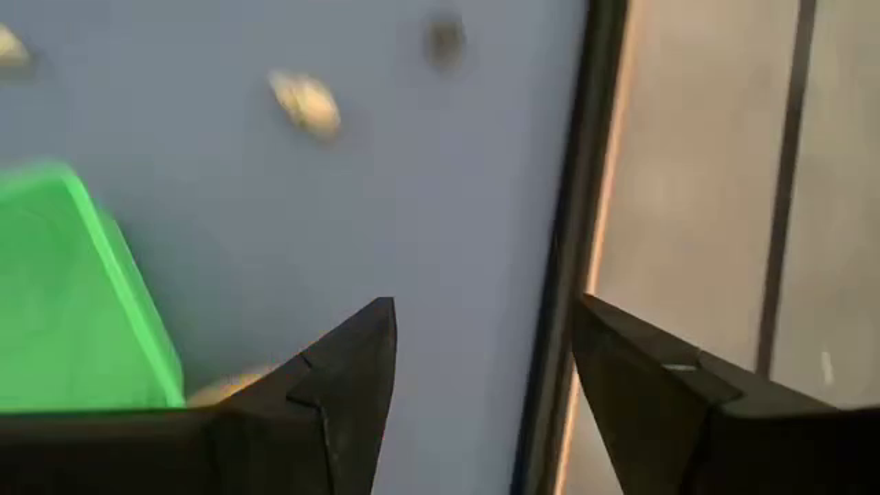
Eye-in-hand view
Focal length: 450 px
Along the gripper frame's vertical axis, how far is the green tray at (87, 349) from where the gripper points? A rough figure will do. Spell it out.
Seven centimetres down.
how far ahead of the gripper tips is the green tray along its axis
A rough figure will do. Spell it out.
Nine centimetres.
In order to align with the green tray, should the arm translate left or right?
Left.
